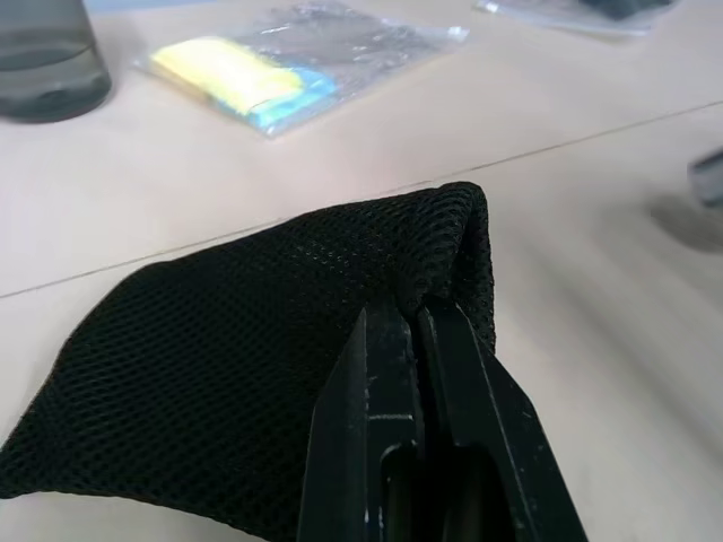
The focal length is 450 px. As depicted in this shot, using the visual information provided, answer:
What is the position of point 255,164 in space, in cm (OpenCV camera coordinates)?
(-6.6, -6.8, 28.0)

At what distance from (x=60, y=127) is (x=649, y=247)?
37.7 centimetres

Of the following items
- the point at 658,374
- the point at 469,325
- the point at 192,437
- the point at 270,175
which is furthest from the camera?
the point at 270,175

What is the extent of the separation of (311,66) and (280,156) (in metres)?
0.13

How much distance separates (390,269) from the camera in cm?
10.6

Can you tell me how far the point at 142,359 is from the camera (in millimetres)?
143

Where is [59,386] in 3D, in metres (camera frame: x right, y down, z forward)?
(-0.097, 0.037, 0.143)

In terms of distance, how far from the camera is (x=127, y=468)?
0.12 metres

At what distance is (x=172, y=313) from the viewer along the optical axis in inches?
6.08

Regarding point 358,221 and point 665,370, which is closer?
point 358,221

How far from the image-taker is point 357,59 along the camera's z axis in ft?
1.25

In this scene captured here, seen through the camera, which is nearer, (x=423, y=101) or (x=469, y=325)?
(x=469, y=325)

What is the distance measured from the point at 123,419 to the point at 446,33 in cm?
44.0

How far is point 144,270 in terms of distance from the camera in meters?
0.19

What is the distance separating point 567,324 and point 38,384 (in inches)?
8.39

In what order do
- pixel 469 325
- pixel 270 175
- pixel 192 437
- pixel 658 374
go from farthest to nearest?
pixel 270 175, pixel 658 374, pixel 192 437, pixel 469 325

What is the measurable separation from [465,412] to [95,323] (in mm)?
150

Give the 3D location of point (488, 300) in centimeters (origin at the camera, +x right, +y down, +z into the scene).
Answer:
(2.9, 0.6, 10.0)

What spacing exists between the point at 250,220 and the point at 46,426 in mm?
136

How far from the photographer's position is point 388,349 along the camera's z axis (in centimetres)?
6.8

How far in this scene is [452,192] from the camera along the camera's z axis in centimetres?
10.8

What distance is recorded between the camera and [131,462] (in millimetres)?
118

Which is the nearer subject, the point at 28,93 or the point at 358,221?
the point at 358,221
